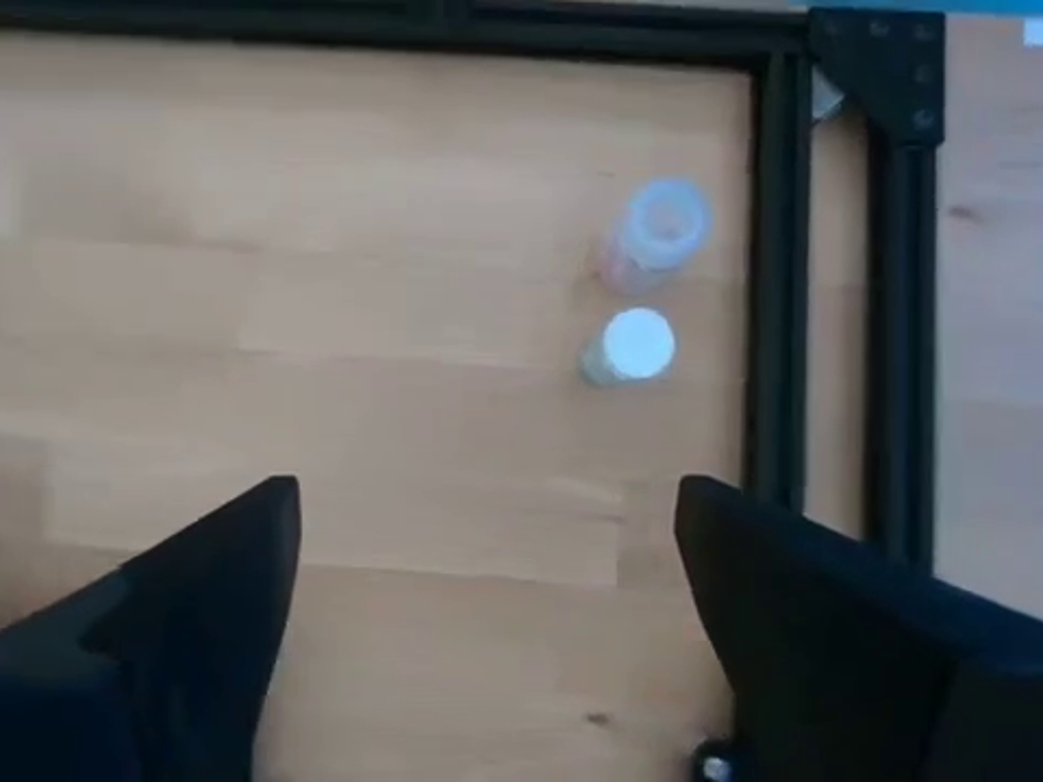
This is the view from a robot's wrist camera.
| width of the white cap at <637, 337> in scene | 3 centimetres |
